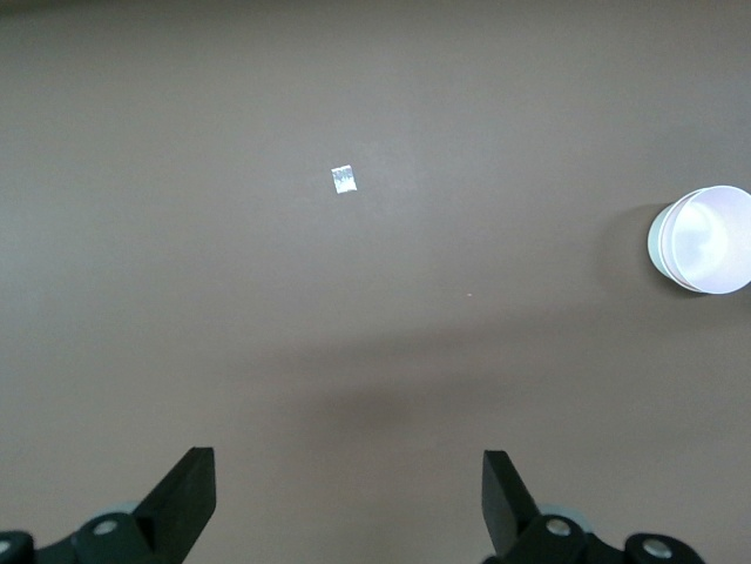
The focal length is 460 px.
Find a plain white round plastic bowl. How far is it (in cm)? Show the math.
Position in the image: (699, 235)
Edges: (699, 190), (699, 291)
Apparent size = 291 - 190 = 101 px
Physical size ≈ 11.6 cm
Distance from the camera = focal length × physical size / apparent size = 460 × 11.6 / 101 = 52.8 cm
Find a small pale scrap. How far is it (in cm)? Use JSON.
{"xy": [343, 175], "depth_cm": 55.2}
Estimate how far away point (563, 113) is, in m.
0.541
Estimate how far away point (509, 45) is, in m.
0.535
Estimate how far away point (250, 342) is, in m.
0.573
